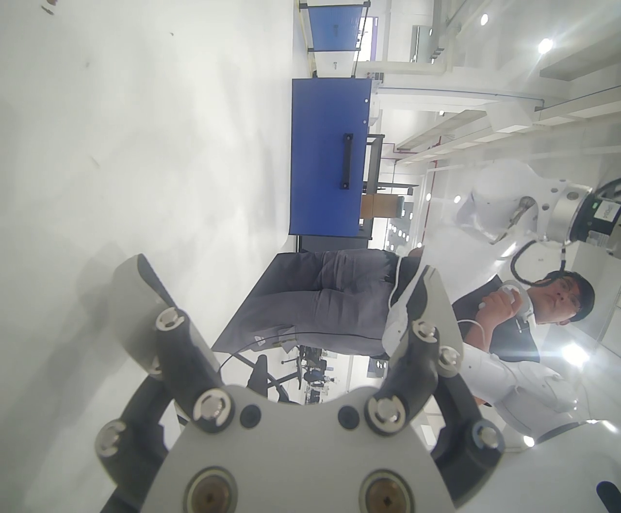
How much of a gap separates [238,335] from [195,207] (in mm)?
710

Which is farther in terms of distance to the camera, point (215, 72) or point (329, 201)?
point (329, 201)

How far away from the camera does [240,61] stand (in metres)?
0.23

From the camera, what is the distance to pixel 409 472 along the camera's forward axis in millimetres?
48

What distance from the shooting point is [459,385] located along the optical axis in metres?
0.07

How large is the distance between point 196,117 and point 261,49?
0.706 feet

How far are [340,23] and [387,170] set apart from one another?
4.17 m

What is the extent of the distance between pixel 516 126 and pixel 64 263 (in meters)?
6.23

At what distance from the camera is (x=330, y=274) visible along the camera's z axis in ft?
3.07

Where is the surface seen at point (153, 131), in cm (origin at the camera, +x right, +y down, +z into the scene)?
(-8.2, -6.9, 12.4)

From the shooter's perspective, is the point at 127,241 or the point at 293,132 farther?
the point at 293,132

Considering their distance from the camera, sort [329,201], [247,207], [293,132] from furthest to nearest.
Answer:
[329,201] → [293,132] → [247,207]

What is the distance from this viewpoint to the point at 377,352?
0.76 m

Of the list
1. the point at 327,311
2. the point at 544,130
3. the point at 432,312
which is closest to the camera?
the point at 432,312

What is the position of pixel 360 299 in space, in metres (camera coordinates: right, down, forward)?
(0.208, 0.149, 0.815)

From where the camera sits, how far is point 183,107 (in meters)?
0.15

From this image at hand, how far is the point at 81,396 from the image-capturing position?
0.09 metres

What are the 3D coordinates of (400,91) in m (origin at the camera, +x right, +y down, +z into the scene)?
(1.860, -3.100, 4.227)

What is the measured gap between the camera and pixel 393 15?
435.9 centimetres

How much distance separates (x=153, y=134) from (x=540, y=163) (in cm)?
639.3

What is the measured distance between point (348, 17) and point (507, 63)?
2.93 m

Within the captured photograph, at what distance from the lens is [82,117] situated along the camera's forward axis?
8.4 centimetres

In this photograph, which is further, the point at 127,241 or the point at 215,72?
the point at 215,72
